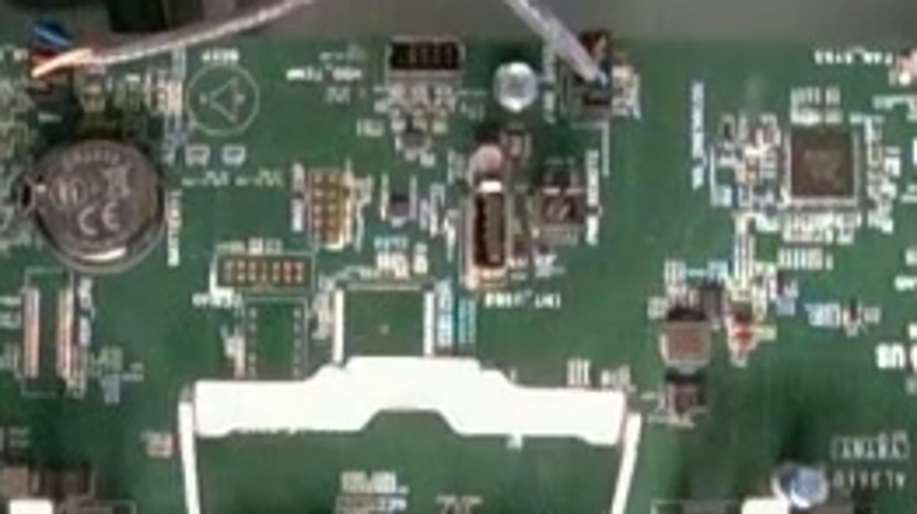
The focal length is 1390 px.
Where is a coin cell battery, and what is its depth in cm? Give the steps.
Position in the image: (103, 190)
Opposite edges: (49, 150), (145, 246)
Size in pixels = √((145 - 49)² + (246 - 150)²) = 136 px
Physical size ≈ 2.3 cm
Distance from the camera = focal length · physical size / size in pixels = 1390 · 2.3 / 136 = 23.5 cm
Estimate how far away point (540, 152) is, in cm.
23.6
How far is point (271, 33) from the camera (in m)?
0.250
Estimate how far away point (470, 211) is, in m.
0.223
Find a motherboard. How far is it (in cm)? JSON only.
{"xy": [831, 309], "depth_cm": 23.2}
